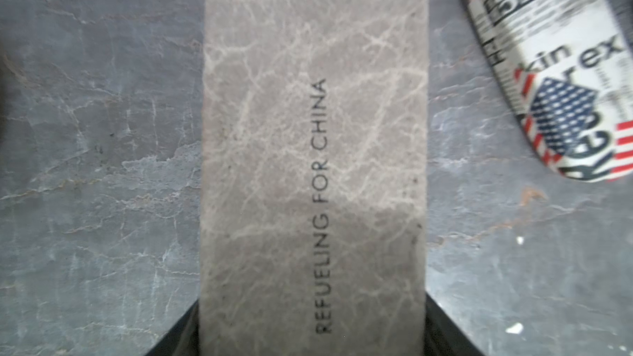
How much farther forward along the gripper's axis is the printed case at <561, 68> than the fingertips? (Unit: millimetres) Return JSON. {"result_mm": 80}
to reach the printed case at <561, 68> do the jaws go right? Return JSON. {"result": true}
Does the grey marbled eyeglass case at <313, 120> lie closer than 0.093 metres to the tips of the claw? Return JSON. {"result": true}
